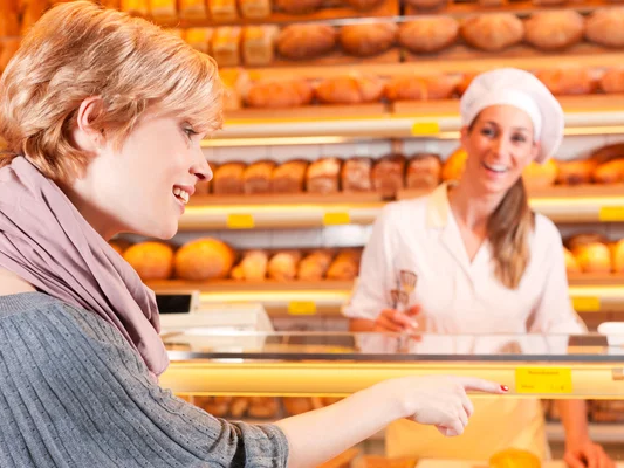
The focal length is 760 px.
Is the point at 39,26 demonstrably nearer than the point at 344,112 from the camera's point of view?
Yes

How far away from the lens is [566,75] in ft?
12.2

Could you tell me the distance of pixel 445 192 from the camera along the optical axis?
2.57 metres

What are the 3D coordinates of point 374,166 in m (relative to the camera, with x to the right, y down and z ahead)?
(0.32, -0.35, 4.00)

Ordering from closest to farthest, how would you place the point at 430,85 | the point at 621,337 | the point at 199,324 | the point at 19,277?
the point at 19,277 < the point at 621,337 < the point at 199,324 < the point at 430,85

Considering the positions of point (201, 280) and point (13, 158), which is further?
point (201, 280)

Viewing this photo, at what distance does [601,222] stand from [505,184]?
1934mm

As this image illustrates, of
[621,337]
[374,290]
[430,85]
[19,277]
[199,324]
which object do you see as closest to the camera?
[19,277]

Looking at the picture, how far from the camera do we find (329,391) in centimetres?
150

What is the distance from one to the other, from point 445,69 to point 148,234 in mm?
3177

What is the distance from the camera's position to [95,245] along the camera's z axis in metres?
0.99

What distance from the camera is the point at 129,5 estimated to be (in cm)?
429

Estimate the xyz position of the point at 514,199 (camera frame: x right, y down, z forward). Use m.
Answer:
(0.65, -0.11, 2.47)

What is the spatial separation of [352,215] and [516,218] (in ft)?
4.65

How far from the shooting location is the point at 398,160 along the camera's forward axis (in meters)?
3.98

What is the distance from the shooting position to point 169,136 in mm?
1046

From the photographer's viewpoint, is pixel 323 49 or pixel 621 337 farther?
pixel 323 49

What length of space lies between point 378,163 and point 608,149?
119cm

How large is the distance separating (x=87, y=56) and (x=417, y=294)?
1.65 metres

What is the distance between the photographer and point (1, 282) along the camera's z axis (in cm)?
91

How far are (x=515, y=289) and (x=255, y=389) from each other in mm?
1138

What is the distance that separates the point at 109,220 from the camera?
1.05 m

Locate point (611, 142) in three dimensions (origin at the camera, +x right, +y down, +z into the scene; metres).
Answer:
(1.62, -0.50, 4.15)
